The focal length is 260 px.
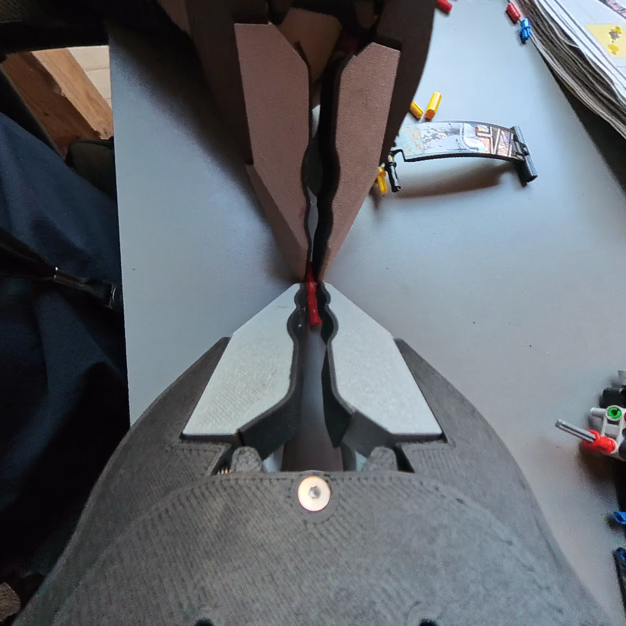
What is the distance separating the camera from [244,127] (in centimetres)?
9.9

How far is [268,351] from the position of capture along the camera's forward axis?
89 mm

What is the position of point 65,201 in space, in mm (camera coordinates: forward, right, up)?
(177, -167, 75)

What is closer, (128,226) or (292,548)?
(292,548)

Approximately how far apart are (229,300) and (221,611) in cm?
12.8

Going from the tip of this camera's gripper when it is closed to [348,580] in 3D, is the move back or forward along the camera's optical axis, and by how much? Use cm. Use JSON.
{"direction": "back", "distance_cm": 11.3}

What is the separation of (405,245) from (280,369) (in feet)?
0.390

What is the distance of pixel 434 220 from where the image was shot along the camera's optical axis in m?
0.165

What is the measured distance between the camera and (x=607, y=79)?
0.170m

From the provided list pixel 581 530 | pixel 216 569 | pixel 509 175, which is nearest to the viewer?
pixel 216 569

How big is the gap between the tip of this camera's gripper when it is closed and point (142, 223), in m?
0.111

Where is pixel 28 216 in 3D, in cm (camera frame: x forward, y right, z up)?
(15.4, -16.6, 5.7)

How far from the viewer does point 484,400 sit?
141 millimetres

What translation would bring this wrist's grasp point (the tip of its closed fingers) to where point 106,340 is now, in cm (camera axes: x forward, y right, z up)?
(2.8, -14.2, -3.3)

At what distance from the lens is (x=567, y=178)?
17.5 cm

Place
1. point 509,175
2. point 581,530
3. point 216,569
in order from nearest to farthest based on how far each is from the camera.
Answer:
point 216,569
point 581,530
point 509,175

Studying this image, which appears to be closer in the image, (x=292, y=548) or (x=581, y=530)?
(x=292, y=548)

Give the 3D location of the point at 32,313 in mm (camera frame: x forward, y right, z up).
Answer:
(146, -156, 0)

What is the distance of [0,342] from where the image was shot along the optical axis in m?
0.133

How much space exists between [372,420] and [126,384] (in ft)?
0.649

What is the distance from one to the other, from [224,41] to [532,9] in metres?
0.270

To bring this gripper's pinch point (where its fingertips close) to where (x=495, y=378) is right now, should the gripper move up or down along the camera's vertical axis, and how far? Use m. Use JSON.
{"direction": "down", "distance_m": 0.050}

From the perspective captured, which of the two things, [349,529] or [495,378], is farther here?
[495,378]

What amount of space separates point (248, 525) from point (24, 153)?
0.256 metres

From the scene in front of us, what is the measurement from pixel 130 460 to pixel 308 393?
9.0cm

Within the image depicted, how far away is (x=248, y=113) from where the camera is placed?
0.097 m

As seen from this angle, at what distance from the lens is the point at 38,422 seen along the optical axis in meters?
0.146
